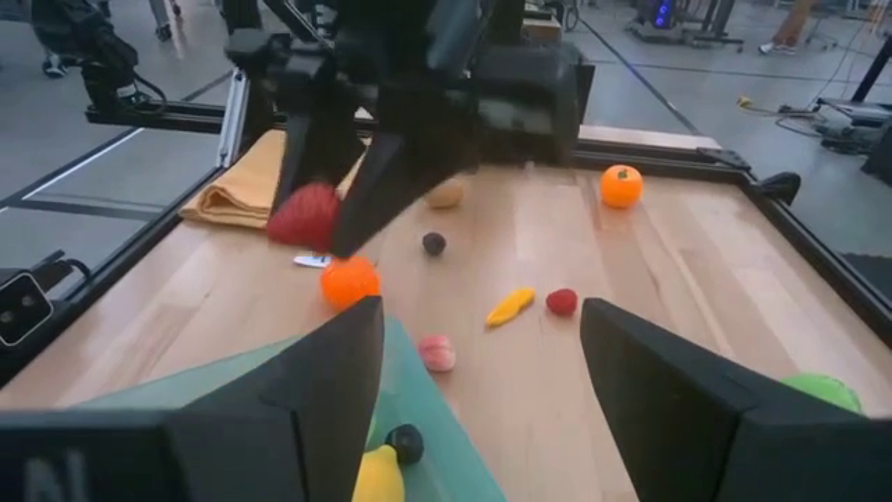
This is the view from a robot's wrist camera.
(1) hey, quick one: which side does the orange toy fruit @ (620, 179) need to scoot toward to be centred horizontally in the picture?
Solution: left
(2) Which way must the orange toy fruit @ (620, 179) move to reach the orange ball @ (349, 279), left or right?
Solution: left
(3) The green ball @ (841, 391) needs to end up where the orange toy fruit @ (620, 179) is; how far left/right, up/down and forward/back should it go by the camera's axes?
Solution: 0.055m to the left, then 0.185m up, then 0.253m forward
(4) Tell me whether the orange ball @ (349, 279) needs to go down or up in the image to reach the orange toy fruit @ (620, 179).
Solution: up
